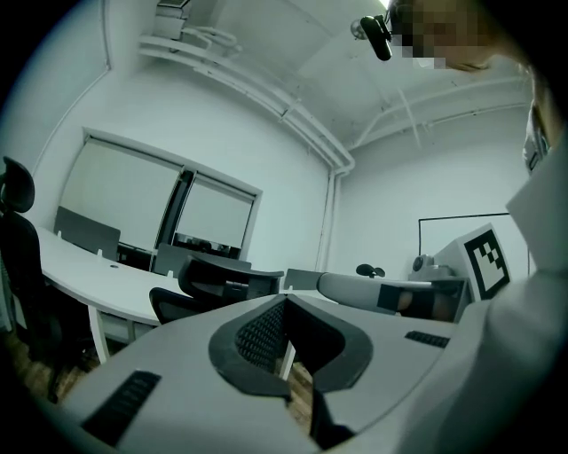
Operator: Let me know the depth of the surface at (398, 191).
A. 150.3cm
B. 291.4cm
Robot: A.
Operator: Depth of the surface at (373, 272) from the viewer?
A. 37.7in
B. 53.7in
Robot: A.
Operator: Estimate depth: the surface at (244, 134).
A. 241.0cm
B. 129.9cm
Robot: B.
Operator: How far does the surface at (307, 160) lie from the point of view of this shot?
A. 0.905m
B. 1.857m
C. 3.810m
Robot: B.
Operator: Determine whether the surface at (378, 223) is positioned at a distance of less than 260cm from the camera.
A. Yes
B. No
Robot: A.
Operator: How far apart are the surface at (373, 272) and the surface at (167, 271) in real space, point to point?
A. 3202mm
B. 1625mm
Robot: B.
